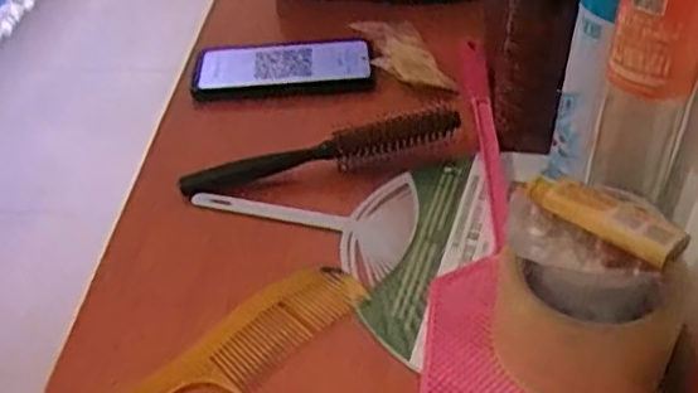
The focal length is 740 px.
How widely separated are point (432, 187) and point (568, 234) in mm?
184

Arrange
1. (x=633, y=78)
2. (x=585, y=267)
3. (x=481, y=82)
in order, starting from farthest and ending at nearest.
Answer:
(x=481, y=82) > (x=633, y=78) > (x=585, y=267)

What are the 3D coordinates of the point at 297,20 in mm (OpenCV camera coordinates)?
(-61, -210, 881)

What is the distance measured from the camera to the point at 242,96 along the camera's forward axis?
2.184ft

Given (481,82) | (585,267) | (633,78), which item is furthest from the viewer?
(481,82)

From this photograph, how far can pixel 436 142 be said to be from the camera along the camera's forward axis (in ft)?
1.876

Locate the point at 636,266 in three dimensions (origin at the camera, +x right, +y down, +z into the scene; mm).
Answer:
(141, 34, 362)

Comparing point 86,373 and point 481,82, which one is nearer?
point 86,373

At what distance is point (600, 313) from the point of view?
1.267ft

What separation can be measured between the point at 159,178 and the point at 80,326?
16.0 centimetres

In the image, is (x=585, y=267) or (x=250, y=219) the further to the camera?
(x=250, y=219)

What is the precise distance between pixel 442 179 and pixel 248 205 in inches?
5.81

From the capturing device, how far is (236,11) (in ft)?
2.777

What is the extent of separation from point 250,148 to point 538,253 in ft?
1.062

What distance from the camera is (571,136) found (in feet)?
1.680

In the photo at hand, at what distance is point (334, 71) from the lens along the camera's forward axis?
0.682 metres

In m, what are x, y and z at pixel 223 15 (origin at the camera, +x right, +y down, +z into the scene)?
(-0.142, -0.205, 0.836)

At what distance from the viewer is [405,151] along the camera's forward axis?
0.566 metres

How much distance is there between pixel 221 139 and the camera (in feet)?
2.090

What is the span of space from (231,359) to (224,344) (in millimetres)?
13

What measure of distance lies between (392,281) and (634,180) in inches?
6.45

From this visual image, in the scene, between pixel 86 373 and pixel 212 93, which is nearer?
pixel 86 373

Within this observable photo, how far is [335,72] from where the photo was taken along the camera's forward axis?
2.231 ft
